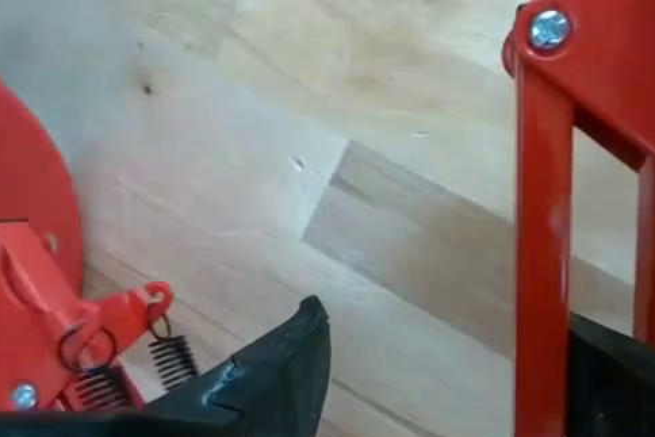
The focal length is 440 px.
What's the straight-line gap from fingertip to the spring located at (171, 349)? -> 0.135 meters.
